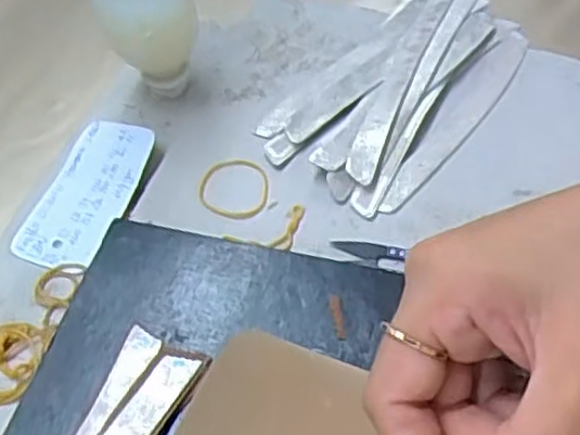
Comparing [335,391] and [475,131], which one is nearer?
[335,391]

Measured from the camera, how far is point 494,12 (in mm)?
549

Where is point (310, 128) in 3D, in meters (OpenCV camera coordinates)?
(0.013, -0.057, 0.486)

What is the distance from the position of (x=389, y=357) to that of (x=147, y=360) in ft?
0.652

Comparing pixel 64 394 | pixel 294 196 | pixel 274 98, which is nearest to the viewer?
pixel 64 394

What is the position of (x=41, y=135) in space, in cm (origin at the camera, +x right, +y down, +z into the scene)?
(-16.0, -5.3, 49.8)

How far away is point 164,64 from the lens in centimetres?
47.7

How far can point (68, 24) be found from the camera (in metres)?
0.534

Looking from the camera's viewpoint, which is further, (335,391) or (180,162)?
(180,162)

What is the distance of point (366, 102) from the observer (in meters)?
0.488

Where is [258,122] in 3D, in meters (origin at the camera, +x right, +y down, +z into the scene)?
(-0.020, -0.062, 0.498)

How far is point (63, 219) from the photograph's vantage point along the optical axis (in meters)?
0.459

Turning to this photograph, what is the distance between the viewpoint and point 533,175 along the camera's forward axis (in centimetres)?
47.0

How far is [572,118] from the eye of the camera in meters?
0.500

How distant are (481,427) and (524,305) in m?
0.040

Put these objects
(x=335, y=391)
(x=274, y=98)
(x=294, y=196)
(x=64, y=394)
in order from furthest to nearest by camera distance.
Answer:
(x=274, y=98) > (x=294, y=196) > (x=64, y=394) > (x=335, y=391)

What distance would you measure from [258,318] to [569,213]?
21.4 centimetres

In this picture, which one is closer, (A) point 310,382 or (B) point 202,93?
(A) point 310,382

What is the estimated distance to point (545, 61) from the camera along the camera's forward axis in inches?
20.63

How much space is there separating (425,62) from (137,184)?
205 mm

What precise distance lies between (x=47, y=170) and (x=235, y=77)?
13.9cm

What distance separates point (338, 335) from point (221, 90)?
0.208m

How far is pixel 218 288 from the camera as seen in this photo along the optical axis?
1.333 ft
